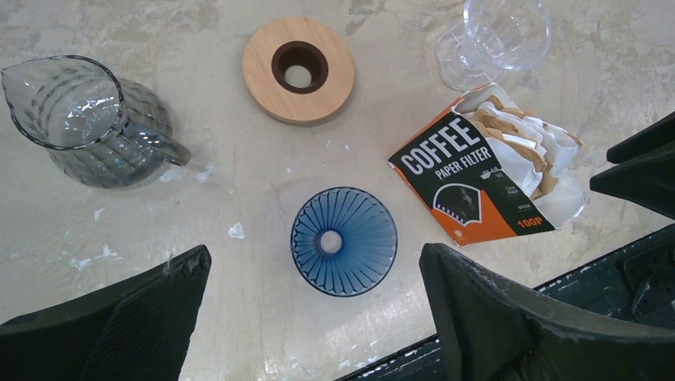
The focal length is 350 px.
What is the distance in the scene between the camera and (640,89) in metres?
0.502

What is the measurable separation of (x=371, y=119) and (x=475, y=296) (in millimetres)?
330

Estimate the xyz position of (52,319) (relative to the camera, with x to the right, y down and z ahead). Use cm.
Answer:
(-6.0, 2.7, 7.3)

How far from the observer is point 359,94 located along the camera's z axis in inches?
16.43

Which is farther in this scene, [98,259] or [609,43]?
[609,43]

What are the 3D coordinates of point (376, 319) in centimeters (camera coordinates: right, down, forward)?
(4.3, 14.0, 38.1)

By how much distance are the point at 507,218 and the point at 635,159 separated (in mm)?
103

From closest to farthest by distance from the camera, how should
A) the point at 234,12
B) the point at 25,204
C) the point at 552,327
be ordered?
the point at 552,327
the point at 25,204
the point at 234,12

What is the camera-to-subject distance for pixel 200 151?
37.3cm

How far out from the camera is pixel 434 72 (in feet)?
1.446

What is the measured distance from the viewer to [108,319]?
0.273 ft

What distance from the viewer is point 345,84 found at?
387mm

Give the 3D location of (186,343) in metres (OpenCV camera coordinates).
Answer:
(-0.054, 0.054, 0.125)

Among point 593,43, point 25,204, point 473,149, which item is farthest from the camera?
point 593,43

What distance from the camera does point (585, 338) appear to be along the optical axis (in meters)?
0.060

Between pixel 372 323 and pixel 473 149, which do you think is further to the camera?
pixel 372 323

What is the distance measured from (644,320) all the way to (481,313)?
0.494 meters

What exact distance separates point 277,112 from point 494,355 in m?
0.319

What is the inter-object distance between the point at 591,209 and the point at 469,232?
0.211 metres

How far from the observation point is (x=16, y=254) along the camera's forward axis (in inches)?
12.89

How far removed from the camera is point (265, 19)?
1.341ft

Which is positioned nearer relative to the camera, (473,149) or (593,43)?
(473,149)

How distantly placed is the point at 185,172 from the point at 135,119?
0.269 ft
